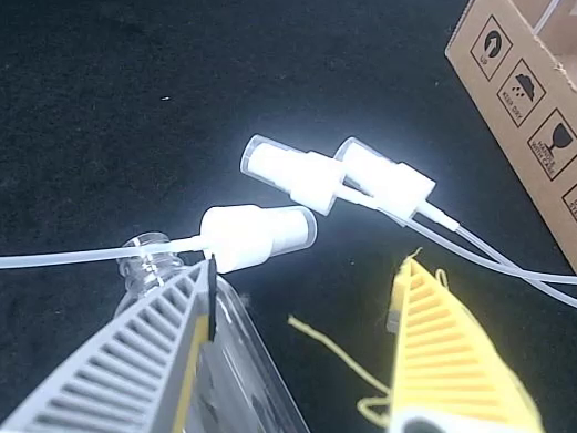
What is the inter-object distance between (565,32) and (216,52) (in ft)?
0.61

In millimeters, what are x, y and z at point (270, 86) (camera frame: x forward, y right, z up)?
(267, -9, 69)

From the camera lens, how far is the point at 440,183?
0.800 feet

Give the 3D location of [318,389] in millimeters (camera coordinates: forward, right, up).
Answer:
(179, 10, -61)

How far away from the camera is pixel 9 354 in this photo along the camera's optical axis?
6.87 inches

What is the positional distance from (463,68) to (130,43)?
18.0cm

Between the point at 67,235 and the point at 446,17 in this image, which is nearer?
the point at 67,235

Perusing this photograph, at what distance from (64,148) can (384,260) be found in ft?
0.49

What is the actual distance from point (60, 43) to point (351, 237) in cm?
18.3

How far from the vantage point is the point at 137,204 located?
21.1cm

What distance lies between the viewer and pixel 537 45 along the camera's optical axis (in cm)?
21.8

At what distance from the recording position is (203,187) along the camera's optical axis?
0.722 feet

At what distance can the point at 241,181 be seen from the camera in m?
0.23

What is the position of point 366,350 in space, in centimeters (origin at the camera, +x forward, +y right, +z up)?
(18.9, 2.9, -5.0)

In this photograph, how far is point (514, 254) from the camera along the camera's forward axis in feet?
0.73

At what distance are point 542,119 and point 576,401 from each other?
0.12 metres

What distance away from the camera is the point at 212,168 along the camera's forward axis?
22.6cm

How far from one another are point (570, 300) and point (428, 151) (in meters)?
0.09

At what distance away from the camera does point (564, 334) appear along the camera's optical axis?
204mm

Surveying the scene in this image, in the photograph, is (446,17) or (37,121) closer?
(37,121)
